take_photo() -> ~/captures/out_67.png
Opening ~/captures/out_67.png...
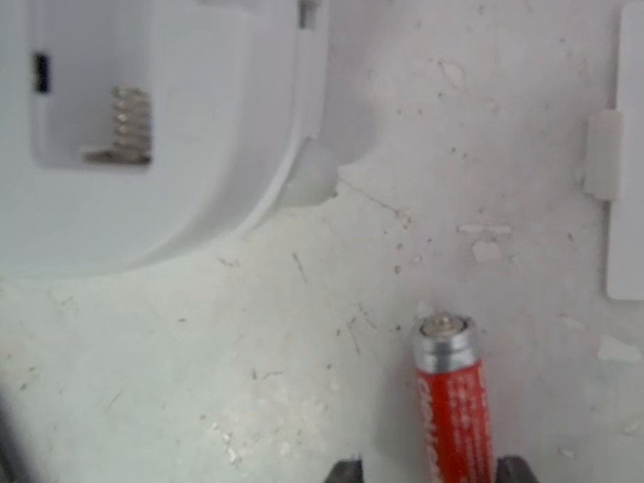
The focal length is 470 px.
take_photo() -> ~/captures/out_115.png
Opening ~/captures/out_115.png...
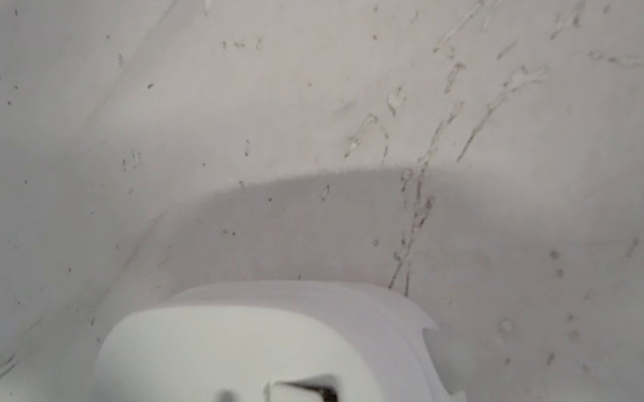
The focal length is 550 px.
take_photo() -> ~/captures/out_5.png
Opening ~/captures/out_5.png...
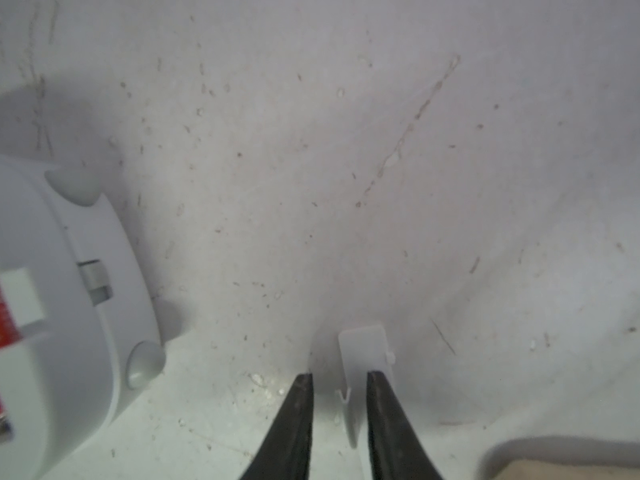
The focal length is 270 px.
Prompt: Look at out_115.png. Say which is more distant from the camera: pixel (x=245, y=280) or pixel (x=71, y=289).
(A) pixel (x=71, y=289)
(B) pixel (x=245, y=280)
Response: A

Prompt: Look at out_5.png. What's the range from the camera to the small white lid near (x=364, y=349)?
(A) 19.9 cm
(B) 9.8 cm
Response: B

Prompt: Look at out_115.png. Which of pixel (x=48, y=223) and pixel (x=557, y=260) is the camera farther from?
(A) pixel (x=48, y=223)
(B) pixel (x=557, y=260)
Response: A

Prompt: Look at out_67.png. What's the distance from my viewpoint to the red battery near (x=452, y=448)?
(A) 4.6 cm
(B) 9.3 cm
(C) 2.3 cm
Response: B

